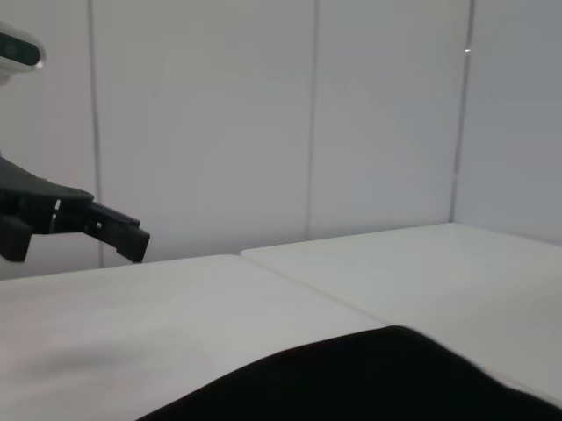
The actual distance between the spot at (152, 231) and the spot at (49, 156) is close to 19.6 cm.
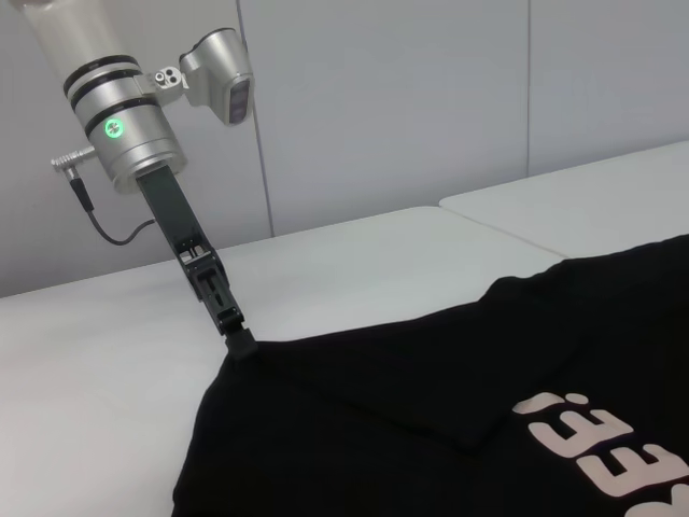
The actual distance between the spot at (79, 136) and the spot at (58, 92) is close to 5.1 cm.
